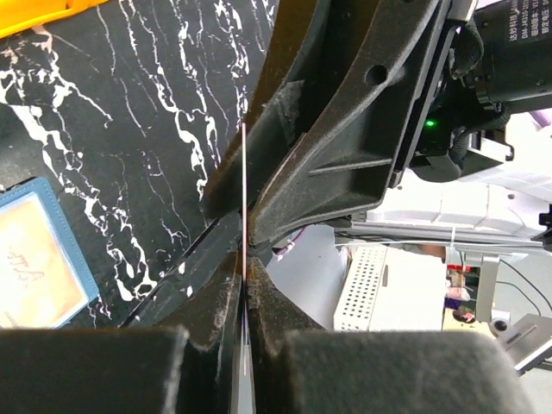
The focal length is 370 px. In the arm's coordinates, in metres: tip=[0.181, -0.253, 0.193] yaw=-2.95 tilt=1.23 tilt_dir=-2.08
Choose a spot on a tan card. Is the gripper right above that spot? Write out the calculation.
Tan card: at (7, 254)
Where the gripper would land: (4, 229)
Error right in the picture ~ 0.002 m
Error up in the picture ~ -0.016 m
Picture right, in the arm's axes = (cos(yaw), sin(yaw)) = (cos(-2.95), sin(-2.95)) = (-0.982, -0.190)
Picture up, in the arm's axes = (-sin(yaw), cos(yaw)) = (0.190, -0.982)
Move = error right * picture right + error up * picture up = 0.002 * (-0.982, -0.190) + (-0.016) * (0.190, -0.982) = (-0.005, 0.015) m
Target = tip + move = (0.181, -0.253) + (-0.005, 0.015) = (0.176, -0.238) m
Length of the move = sqrt((-0.005)**2 + 0.015**2) = 0.016 m
Lined up (within 0.02 m)? 0.016 < 0.02, so yes
